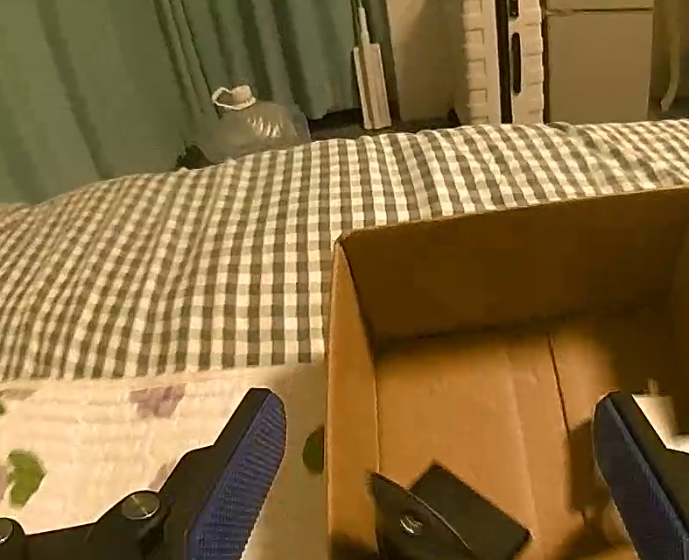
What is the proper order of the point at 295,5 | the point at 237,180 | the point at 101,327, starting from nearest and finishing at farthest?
the point at 101,327 → the point at 237,180 → the point at 295,5

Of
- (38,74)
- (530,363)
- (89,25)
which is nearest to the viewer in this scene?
(530,363)

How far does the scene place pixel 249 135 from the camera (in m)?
1.568

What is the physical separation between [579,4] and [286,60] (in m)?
1.206

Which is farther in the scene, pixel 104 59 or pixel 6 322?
pixel 104 59

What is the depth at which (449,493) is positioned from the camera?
0.854 ft

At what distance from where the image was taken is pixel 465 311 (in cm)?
34.3

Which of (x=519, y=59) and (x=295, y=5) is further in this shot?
(x=295, y=5)

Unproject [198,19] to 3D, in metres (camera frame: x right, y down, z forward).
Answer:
(-0.651, -1.067, 2.021)

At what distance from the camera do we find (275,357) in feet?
1.231

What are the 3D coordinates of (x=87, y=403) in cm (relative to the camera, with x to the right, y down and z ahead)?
(-19.6, 9.2, 36.6)

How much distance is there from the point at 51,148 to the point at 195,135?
38.70 inches

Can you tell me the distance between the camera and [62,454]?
0.337 metres

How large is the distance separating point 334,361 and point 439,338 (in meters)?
0.135

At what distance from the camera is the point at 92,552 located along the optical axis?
0.070 metres

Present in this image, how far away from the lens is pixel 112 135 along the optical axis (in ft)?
5.361

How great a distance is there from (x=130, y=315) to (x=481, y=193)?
1.028 feet

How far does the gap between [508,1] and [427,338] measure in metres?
1.504

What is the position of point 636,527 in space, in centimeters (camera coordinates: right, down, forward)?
(5.0, 4.6, 7.9)

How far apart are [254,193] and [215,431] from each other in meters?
0.250

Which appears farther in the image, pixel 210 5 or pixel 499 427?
pixel 210 5

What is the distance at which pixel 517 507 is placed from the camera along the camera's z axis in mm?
276

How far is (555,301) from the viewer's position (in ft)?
1.105
